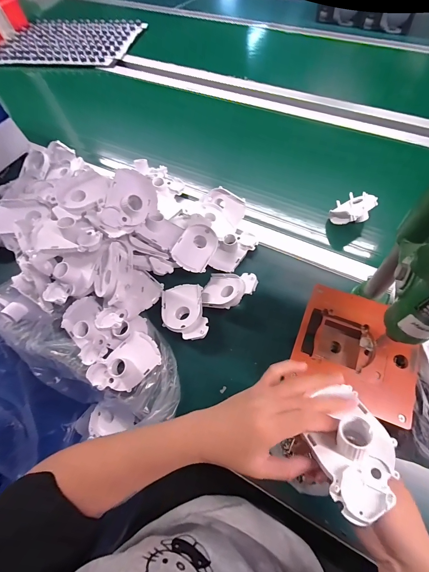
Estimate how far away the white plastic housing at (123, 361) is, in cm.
40.5
